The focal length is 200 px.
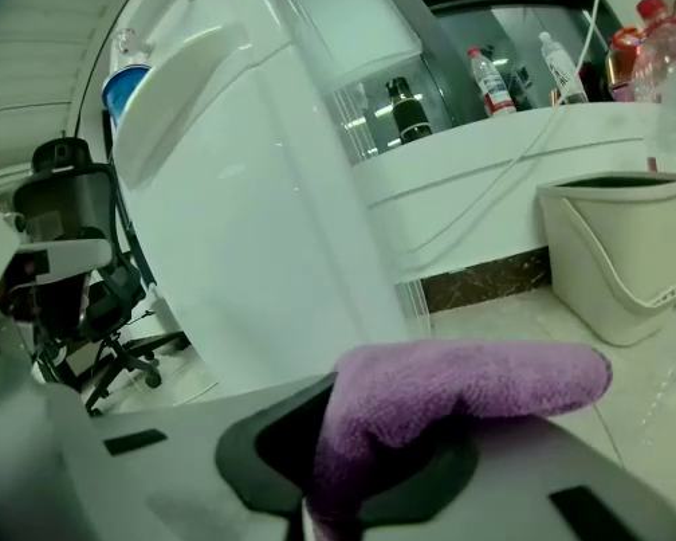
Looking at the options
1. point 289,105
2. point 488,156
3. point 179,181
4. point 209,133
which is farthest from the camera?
point 488,156

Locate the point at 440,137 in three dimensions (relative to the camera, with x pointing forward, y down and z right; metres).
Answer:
(0.327, -0.263, 0.196)

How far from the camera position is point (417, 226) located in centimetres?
40.0

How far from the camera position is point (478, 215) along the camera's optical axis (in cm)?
34.6

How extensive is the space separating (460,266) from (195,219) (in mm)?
453

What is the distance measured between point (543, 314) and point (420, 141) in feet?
1.358

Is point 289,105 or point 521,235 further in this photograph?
point 521,235

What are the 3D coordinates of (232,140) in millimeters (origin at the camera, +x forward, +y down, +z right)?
(116, -86, -71)

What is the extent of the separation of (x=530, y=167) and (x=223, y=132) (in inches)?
19.40

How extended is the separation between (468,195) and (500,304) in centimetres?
24.2

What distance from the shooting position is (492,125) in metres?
0.280

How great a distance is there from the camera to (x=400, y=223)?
411 mm

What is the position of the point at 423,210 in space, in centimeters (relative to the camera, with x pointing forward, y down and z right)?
(38.5, -12.5, 17.3)

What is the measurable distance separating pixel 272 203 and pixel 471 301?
1.495 feet

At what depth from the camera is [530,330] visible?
0.258m

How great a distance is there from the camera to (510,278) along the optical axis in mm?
353

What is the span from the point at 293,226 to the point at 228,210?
0.184ft

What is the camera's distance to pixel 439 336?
366 mm

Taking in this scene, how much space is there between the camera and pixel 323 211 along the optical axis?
0.113 meters

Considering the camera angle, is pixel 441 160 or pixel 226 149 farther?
pixel 441 160

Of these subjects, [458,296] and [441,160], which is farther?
[458,296]

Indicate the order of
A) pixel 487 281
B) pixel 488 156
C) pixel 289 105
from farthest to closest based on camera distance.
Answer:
pixel 487 281
pixel 488 156
pixel 289 105

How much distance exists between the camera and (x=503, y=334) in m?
0.286
